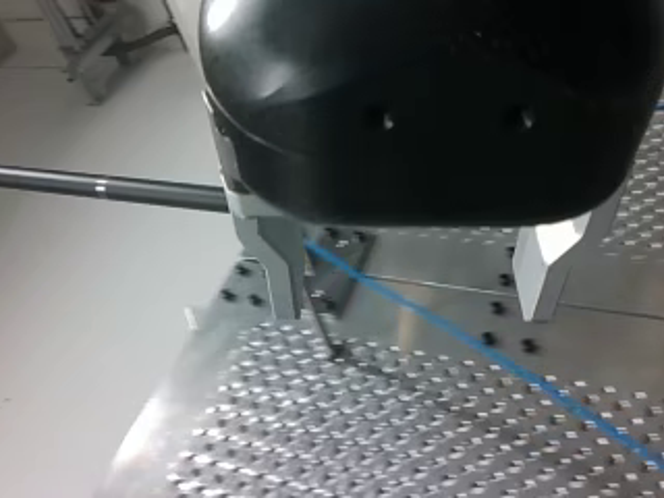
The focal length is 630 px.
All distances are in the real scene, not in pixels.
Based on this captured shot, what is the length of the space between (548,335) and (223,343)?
0.882ft

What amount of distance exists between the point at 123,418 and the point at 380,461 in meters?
1.11

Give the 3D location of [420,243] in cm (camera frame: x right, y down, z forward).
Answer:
(8.0, -0.5, 56.8)

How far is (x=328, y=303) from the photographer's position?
0.54 m

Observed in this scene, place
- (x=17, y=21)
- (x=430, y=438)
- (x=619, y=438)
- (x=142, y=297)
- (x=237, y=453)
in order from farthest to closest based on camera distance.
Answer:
(x=17, y=21) > (x=142, y=297) > (x=237, y=453) > (x=430, y=438) > (x=619, y=438)

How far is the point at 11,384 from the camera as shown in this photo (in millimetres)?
1556

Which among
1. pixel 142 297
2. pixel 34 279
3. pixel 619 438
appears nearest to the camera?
pixel 619 438

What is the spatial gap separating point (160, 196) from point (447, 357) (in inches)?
16.96

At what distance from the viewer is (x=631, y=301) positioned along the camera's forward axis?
0.47m

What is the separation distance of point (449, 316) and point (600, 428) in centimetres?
14.2

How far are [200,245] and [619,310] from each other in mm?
1374

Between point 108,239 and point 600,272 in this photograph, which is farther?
point 108,239

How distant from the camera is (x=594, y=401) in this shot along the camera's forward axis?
1.408ft

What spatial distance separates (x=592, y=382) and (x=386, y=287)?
7.19 inches

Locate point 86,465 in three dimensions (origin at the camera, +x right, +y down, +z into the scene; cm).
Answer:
(-51.6, 45.6, 134.8)

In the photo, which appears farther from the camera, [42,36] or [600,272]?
[42,36]

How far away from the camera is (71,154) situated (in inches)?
84.12

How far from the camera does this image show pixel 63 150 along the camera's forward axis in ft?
7.09

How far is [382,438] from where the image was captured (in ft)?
1.47

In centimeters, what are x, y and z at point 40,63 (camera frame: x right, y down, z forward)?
(-118.1, -75.3, 265.0)

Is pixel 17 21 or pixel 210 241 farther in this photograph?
pixel 17 21

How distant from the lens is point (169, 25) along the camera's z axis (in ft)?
7.59

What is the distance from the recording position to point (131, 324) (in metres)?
1.59
